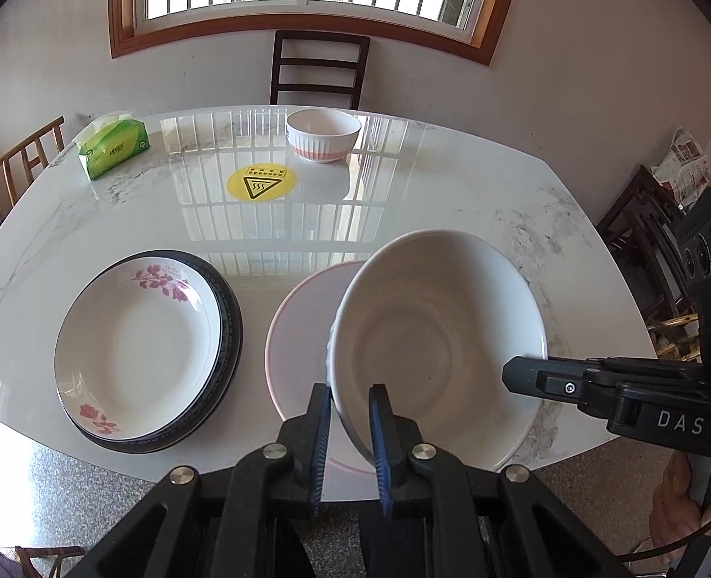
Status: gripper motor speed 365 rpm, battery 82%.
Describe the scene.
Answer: A glossy marble-patterned table holds several dishes and a pack of tissues, with chairs around it and a window behind. Black gripper jaws in front hold a large white bowl tilted over a plate, and another black gripper reaches its rim from the right.
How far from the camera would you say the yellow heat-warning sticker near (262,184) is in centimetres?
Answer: About 39.0cm.
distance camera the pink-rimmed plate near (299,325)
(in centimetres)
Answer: About 18.7cm.
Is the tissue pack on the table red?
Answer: No, it's green.
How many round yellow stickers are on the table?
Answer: One.
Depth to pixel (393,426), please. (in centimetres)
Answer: About 8.5cm.
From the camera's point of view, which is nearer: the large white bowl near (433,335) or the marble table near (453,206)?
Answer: The large white bowl.
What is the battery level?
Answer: The battery level is 82%.
